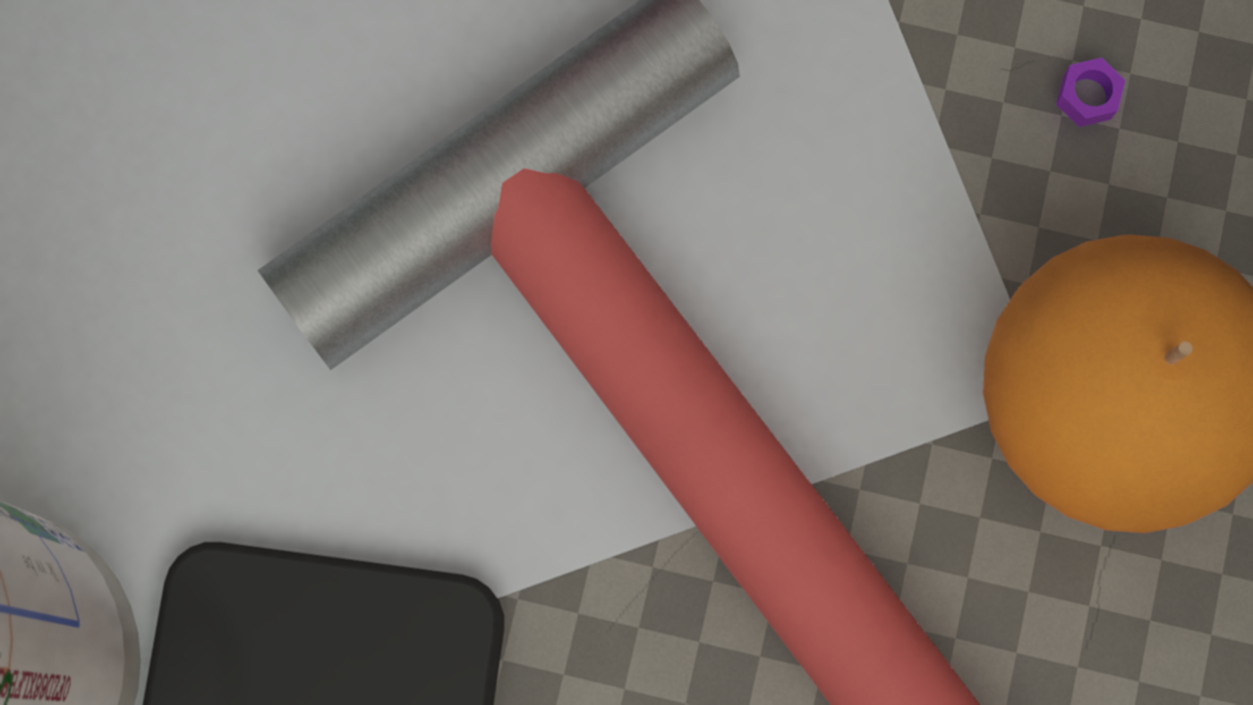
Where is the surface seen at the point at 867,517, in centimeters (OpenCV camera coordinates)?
(5.2, 3.6, 43.9)

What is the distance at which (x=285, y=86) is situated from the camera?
45.6 cm

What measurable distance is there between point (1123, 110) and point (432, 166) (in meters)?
0.16

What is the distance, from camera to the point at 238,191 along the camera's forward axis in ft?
1.48

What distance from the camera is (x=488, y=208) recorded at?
0.43 m

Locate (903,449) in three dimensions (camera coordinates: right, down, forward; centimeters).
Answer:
(6.1, 2.1, 44.1)

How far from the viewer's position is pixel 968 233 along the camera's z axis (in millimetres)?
450

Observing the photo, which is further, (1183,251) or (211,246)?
(211,246)

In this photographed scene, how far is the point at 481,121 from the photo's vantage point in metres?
0.43

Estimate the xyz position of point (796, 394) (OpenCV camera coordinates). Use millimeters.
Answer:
(37, 9, 443)

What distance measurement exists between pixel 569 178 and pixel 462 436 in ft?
0.20

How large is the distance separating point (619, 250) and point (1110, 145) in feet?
0.38

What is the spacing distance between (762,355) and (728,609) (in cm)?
5.6

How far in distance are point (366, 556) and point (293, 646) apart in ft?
0.08

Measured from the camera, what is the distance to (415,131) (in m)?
0.45

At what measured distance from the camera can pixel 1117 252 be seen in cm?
40.2

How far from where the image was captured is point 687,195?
17.78 inches

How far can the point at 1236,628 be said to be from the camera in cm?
43.5

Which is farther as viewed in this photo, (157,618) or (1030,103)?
(1030,103)

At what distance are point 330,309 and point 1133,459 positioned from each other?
165 millimetres

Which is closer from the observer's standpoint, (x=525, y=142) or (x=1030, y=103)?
(x=525, y=142)
